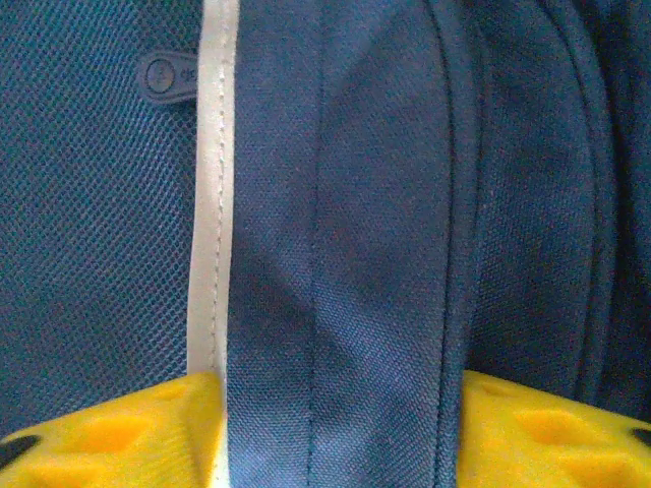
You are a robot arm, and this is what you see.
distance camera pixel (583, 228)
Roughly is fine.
3 inches

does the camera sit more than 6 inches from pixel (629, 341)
No

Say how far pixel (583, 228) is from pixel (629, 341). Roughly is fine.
1 inch

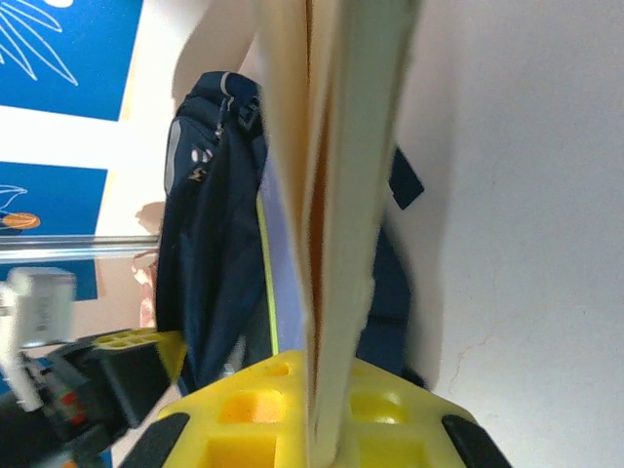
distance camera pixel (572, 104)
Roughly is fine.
8 inches

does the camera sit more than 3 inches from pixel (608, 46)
Yes

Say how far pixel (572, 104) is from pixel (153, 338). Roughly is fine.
12 inches

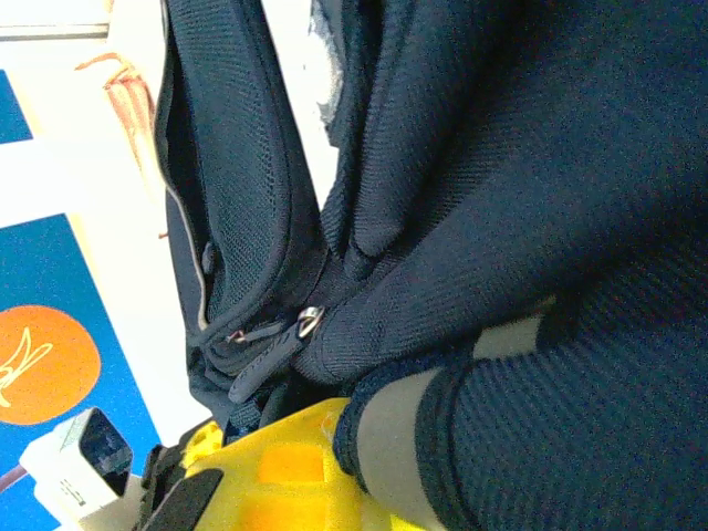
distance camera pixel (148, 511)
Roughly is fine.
10 inches

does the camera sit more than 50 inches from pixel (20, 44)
No

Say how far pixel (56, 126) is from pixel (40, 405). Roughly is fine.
15 inches

